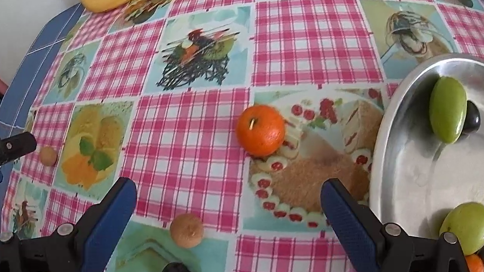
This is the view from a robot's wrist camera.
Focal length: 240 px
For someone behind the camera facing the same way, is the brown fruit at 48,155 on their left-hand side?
yes
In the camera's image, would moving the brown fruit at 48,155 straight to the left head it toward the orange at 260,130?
no
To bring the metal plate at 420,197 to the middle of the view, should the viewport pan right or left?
right
